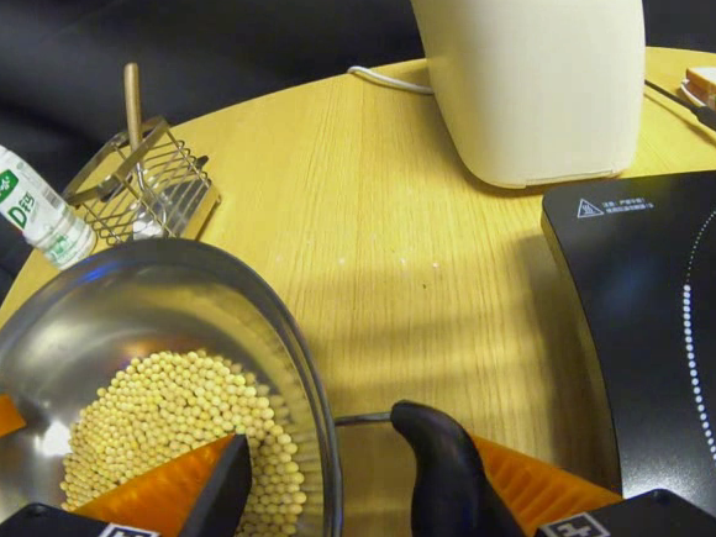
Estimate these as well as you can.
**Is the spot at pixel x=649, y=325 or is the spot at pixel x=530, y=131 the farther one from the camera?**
the spot at pixel x=530, y=131

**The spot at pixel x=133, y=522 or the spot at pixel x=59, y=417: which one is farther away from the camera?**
the spot at pixel x=59, y=417

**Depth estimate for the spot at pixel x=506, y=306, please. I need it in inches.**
7.9 inches

